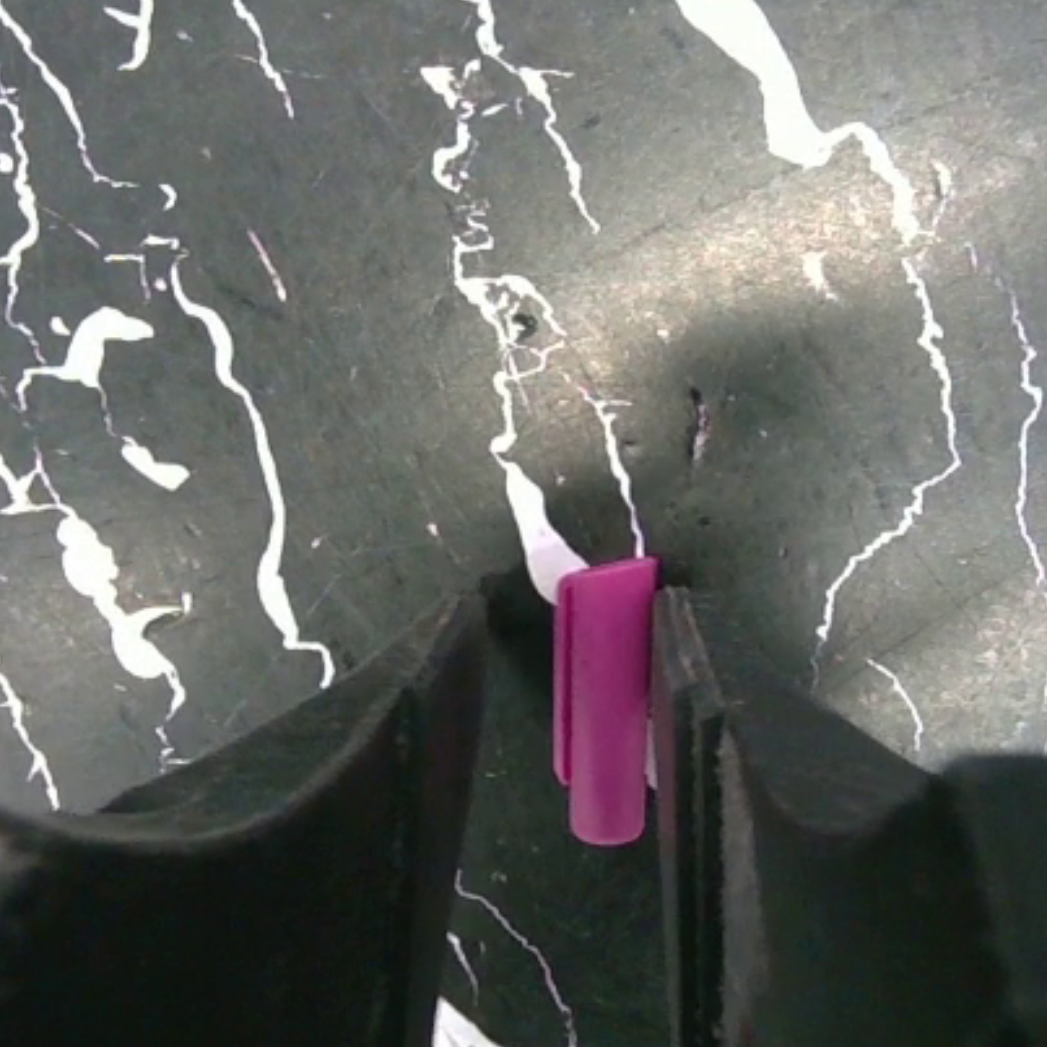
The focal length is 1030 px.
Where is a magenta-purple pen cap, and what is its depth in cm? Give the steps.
Pixel: (601, 632)
Endpoints: (593, 843), (607, 565)
Apparent size = √((607 - 593)² + (843 - 565)²) = 278 px
Actual size ≈ 4.1 cm
Distance from the camera = focal length × actual size / apparent size = 1030 × 4.1 / 278 = 15.2 cm
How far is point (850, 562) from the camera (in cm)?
15.0
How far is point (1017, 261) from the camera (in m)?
0.14
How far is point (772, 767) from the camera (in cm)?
8.0
